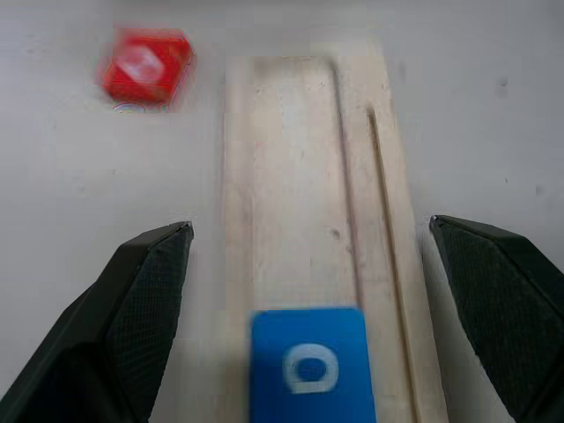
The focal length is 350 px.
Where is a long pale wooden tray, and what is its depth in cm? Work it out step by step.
Location: (320, 225)
Edge pixels: (226, 233), (414, 233)
Apparent size = 414 - 226 = 188 px
Real size: about 5.8 cm
Depth = focal length * real size / apparent size = 350 * 5.8 / 188 = 10.8 cm
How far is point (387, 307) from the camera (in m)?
0.10
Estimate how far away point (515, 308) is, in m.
0.07
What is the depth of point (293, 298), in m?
0.10
